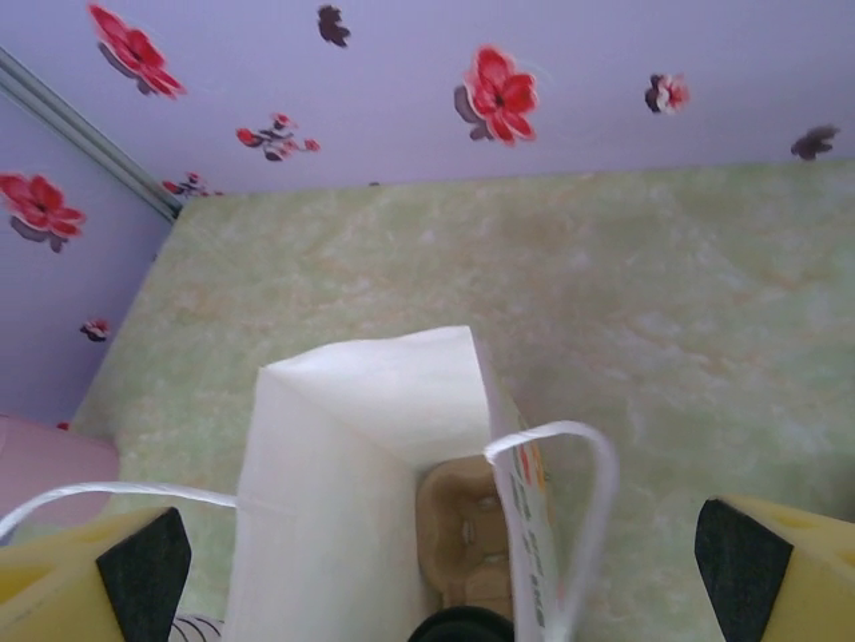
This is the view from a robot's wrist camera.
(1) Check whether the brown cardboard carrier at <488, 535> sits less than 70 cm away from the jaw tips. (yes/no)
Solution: Yes
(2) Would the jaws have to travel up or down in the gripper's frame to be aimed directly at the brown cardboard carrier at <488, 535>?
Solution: Down
